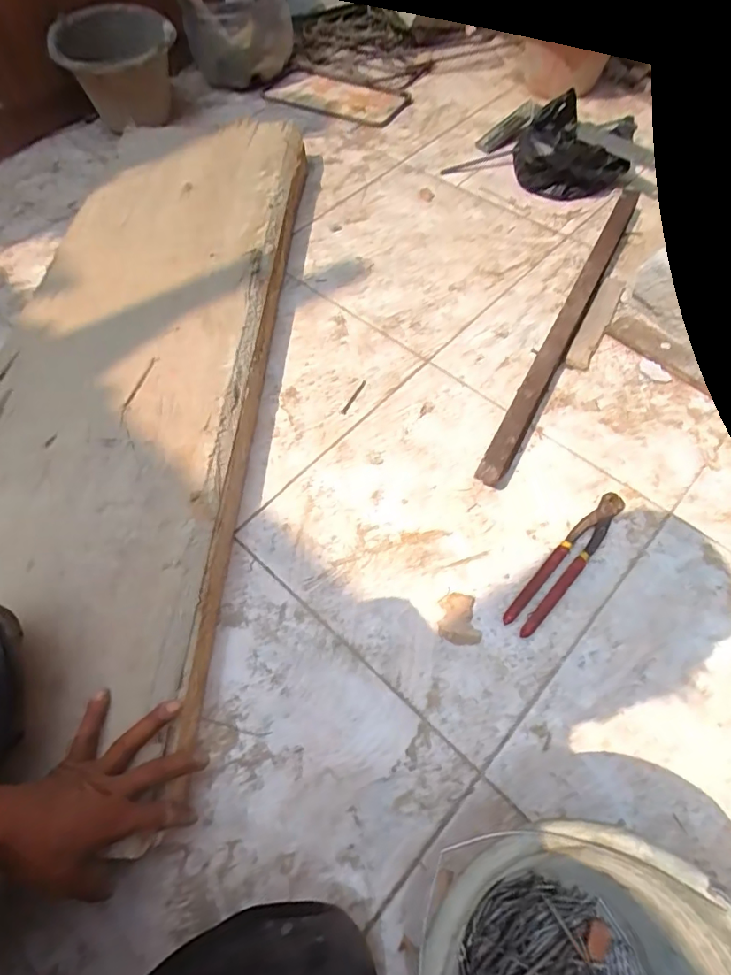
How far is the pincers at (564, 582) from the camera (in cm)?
63.2
